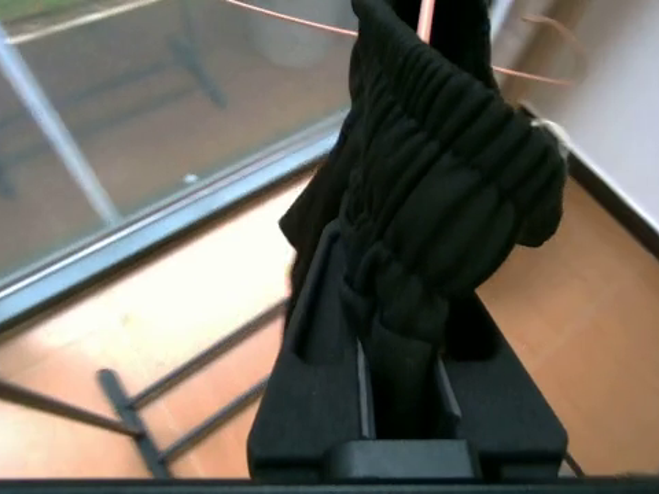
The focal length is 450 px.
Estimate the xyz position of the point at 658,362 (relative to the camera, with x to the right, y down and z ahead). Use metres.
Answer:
(1.069, 0.378, 1.402)

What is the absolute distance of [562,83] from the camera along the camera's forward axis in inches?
61.93

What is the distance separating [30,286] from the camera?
1.226 metres

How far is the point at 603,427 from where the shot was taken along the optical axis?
1.290 metres

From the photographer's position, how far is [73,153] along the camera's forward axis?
40.70 inches

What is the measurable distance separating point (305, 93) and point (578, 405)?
1.268 m

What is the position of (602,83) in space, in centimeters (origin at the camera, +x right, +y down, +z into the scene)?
(92.9, -56.0, 148.1)

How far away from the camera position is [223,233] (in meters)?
1.423

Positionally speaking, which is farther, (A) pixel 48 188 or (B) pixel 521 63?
(B) pixel 521 63

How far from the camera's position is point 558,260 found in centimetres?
153.9

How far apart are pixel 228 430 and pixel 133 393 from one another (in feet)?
0.869

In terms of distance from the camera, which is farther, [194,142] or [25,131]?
[194,142]

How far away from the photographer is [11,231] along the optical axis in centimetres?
110.3

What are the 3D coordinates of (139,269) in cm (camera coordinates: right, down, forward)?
(-55.9, 6.7, 133.7)

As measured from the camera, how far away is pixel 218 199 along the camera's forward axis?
4.688 feet

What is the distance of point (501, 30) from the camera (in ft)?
4.473

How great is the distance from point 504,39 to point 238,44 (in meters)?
0.826

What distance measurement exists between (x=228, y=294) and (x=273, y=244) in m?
0.211

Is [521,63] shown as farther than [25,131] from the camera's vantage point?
Yes

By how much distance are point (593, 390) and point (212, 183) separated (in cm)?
135.1

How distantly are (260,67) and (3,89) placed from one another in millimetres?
581
